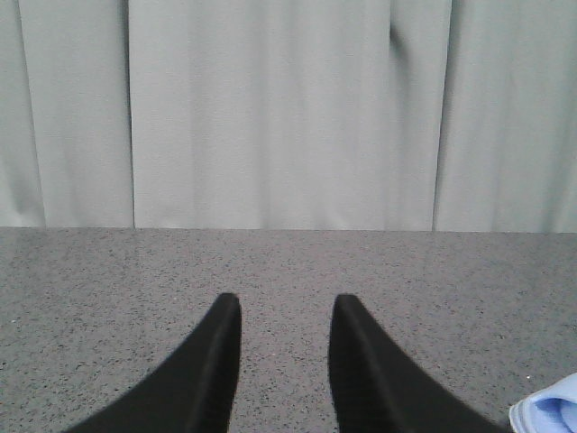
Determine whether the surface at (122, 222) is positioned at a distance of less than 150 cm from the camera. Yes or no? yes
Could you estimate how far the surface at (460, 219) is from the camera, in cm? 66.7 cm
depth of the surface at (542, 315)
In cm, please. 45.3 cm
How much distance separates the camera from the surface at (508, 370), in cm? 37.1 cm
What depth does the camera see the surface at (155, 106) at, in cm? 55.6 cm
